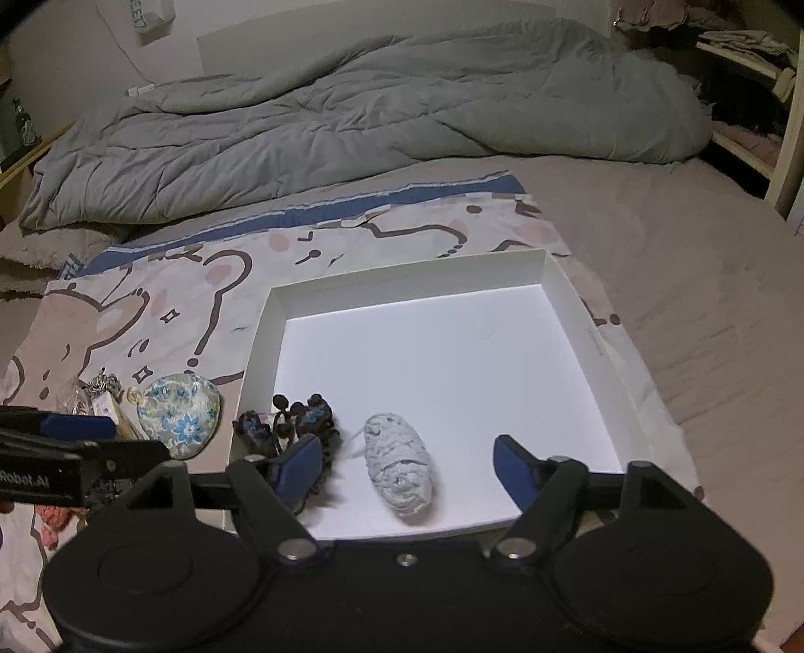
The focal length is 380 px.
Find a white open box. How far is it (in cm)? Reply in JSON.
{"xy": [573, 302], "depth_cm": 34.8}
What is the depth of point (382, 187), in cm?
64.7
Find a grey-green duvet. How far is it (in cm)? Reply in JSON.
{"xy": [376, 111], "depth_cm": 65.8}
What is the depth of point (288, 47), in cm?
82.4
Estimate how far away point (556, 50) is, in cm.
74.7
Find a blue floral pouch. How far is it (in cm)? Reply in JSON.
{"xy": [181, 422], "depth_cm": 31.3}
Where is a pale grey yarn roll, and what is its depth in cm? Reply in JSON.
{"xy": [399, 462], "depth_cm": 25.3}
